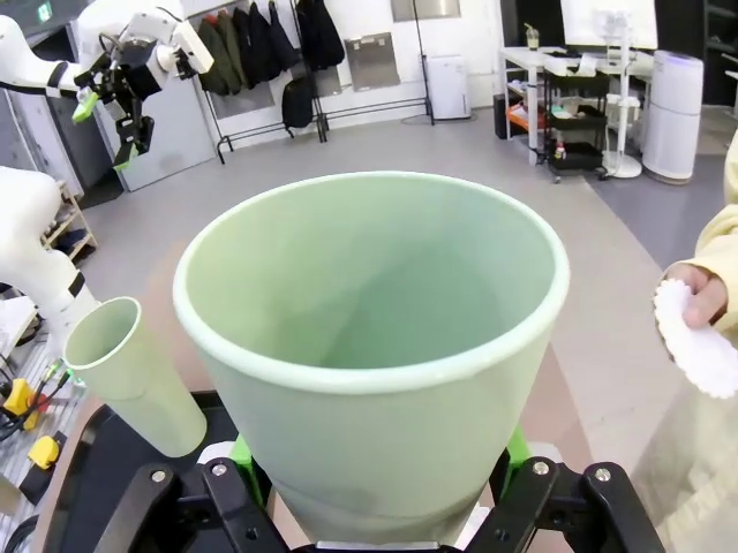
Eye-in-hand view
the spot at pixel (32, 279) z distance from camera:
0.536 m
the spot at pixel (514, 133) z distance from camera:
2.971 m
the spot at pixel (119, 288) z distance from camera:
2.335 m
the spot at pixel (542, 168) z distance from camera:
2.521 m
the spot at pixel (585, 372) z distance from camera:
1.336 m
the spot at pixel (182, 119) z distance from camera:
3.519 m
